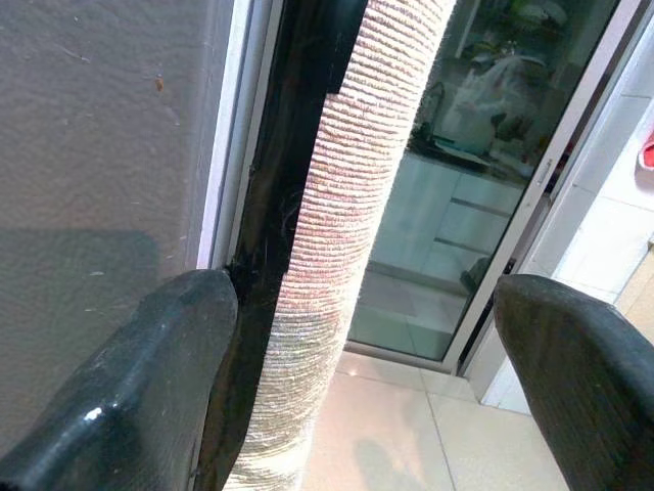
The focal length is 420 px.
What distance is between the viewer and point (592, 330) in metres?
0.067

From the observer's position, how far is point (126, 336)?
0.215 feet

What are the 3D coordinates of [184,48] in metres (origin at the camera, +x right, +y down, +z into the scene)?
(-0.029, -0.039, 0.081)

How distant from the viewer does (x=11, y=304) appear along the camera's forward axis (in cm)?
10.3

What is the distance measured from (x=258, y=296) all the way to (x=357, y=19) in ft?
0.201

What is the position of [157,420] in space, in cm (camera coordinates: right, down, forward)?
(-2.6, 2.7, 6.3)

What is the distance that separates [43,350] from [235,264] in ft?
0.203

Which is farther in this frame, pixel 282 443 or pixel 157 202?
pixel 282 443

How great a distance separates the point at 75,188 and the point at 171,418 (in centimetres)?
5.6

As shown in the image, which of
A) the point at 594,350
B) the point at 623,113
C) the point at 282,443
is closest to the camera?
the point at 594,350

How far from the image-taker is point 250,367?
0.341ft

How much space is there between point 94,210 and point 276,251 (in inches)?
1.69

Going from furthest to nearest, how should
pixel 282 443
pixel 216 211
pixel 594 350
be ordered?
pixel 282 443
pixel 216 211
pixel 594 350

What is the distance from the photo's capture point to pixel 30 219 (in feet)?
0.306

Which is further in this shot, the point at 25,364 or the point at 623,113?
the point at 623,113

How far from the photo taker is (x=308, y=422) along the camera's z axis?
14.2 centimetres

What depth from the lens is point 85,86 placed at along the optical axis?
3.23 inches

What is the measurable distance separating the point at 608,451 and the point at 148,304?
0.078m

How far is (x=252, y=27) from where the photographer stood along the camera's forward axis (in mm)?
78

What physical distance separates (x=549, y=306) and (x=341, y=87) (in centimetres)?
5.8

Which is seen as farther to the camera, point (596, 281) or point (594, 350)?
point (596, 281)

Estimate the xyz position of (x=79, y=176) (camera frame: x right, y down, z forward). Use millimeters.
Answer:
(-55, -15, 90)

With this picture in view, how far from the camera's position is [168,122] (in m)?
0.088
